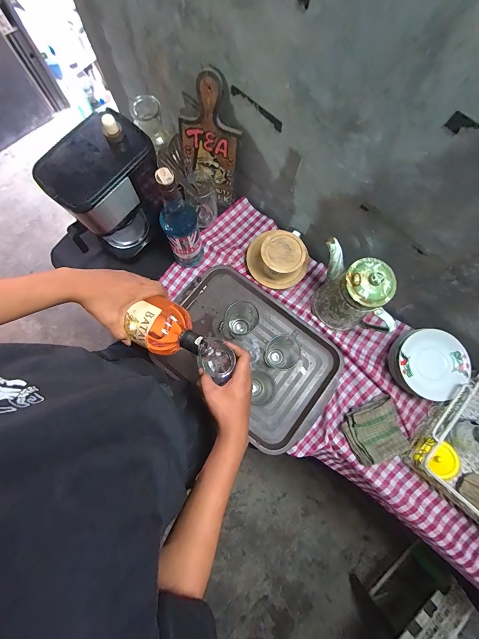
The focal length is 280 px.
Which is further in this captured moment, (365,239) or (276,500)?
(276,500)

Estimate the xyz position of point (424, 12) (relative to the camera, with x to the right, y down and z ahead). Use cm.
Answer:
(18.7, -31.2, 28.3)

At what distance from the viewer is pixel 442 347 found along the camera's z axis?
0.60 metres

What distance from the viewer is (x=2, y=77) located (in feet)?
4.58

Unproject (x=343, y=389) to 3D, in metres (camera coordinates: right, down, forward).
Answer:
(0.248, 0.168, 0.666)

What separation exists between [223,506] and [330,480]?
1101 mm

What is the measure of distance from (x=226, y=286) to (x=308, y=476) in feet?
3.44

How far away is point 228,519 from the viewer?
1.30 m

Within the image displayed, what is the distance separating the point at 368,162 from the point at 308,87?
0.15 m

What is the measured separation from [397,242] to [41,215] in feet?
6.00

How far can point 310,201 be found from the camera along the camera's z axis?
62.6cm

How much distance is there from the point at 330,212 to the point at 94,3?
2.372ft

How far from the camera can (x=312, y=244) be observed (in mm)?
725

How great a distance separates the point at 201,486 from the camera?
15.99 inches

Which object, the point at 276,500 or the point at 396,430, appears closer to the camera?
the point at 396,430

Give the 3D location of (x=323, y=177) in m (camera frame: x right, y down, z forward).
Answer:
(0.163, -0.274, 0.538)

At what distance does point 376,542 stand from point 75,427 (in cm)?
156.0

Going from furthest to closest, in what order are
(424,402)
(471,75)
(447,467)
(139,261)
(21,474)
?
(139,261), (424,402), (447,467), (471,75), (21,474)

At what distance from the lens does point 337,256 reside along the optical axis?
22.54 inches

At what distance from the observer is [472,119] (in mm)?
319

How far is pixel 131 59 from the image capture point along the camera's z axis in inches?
27.11

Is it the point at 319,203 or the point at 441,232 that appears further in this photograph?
the point at 319,203

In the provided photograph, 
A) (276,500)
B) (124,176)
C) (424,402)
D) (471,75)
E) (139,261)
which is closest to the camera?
(471,75)
